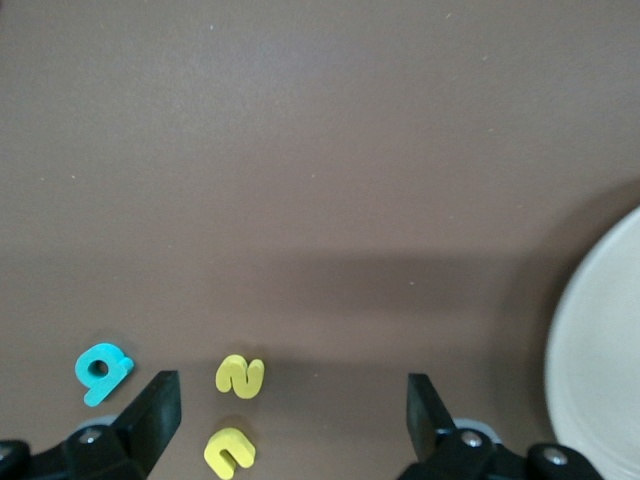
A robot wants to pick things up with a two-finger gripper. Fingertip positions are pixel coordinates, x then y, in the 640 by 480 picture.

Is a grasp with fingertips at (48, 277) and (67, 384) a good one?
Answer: No

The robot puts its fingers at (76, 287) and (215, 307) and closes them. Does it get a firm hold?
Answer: No

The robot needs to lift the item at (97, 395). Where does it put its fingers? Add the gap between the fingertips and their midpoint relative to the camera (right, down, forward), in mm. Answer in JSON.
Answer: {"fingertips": [[70, 337], [132, 400]], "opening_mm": 48, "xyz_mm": [-122, 71, 212]}

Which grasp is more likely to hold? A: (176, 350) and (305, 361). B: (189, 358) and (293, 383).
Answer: B

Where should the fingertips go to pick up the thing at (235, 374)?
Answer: [[183, 364], [297, 385]]

